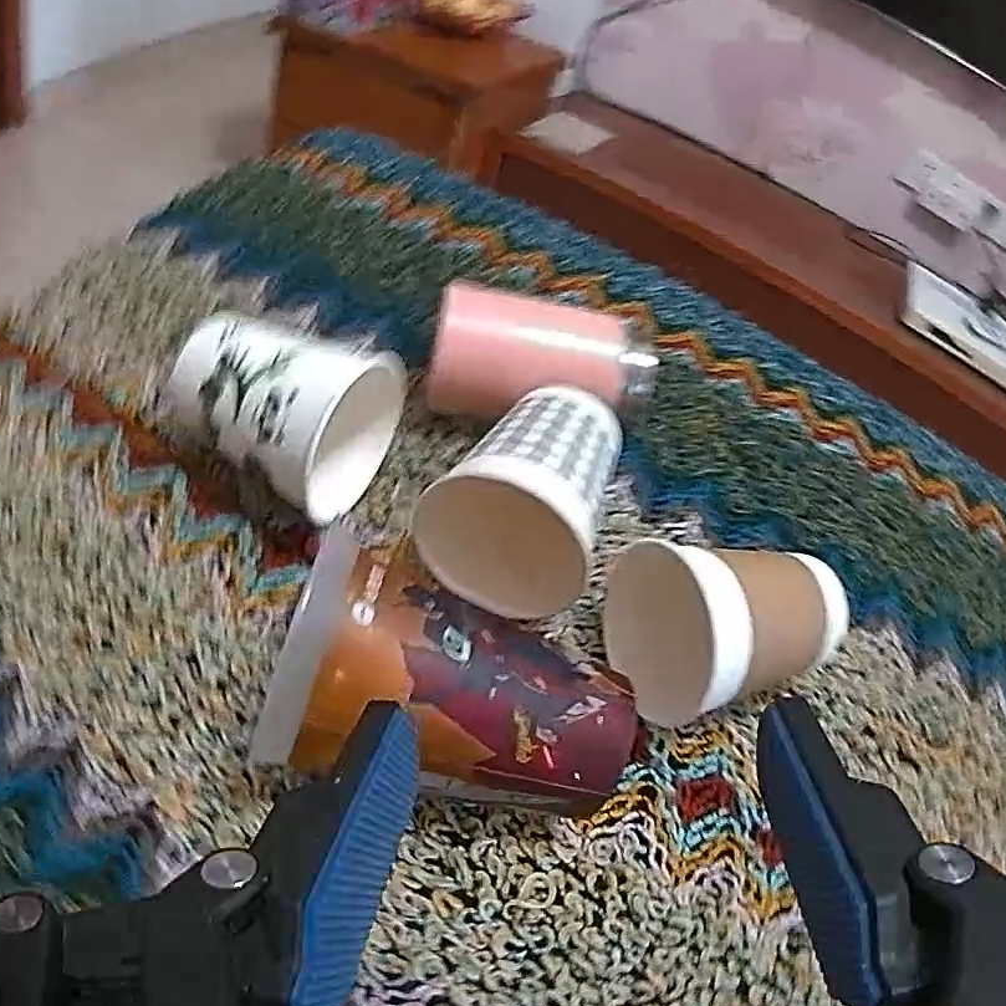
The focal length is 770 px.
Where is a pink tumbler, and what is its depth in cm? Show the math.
Position in the image: (499, 343)
Edges: (436, 343), (653, 384)
Span in the image = √((653 - 436)² + (384 - 343)²) = 221 px
Physical span ≈ 9.7 cm
Distance = focal length · physical span / span in the image = 770 · 9.7 / 221 = 33.8 cm
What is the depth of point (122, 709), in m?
0.227
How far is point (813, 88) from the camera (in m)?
1.371
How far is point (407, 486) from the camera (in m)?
0.327
